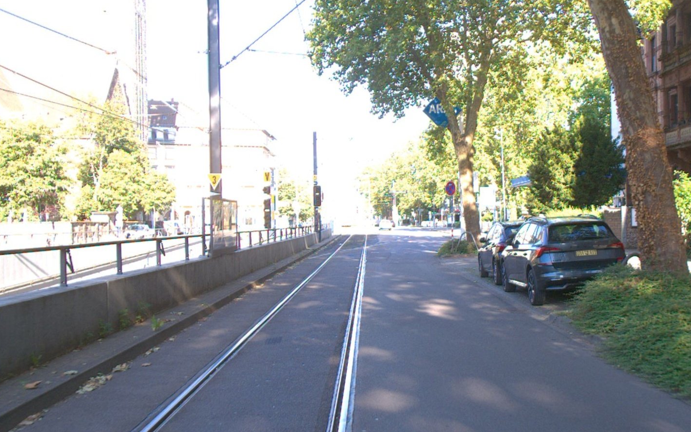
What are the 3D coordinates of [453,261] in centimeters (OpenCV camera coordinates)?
(379, 153, 2730)

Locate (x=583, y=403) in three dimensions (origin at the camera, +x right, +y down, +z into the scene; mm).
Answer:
(1959, 1475, 6352)

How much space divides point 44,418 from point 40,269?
22.5m

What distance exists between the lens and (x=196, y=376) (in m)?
7.82

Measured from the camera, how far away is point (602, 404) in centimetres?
642

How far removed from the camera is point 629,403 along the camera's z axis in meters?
6.34

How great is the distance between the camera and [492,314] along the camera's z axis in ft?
40.7

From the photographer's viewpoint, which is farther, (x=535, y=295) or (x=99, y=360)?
(x=535, y=295)

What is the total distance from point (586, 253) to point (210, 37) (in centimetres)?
953

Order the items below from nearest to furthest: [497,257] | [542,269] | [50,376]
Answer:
[50,376], [542,269], [497,257]

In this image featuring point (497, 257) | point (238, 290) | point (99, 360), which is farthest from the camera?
point (497, 257)

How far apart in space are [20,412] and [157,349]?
3315 mm

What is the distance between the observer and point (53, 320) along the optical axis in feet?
26.8

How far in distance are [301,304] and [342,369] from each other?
6.34 metres

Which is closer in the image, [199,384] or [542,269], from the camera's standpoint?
[199,384]

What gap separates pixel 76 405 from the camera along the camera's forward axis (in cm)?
666

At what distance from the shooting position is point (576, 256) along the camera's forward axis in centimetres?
1365

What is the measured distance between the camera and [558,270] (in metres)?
13.5

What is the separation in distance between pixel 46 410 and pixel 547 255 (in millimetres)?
9527

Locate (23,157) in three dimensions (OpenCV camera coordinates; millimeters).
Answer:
(-19380, -3368, 48461)

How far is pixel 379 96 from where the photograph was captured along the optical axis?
35.4 m

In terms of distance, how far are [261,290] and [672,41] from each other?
32787 millimetres

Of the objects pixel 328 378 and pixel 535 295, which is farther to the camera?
pixel 535 295
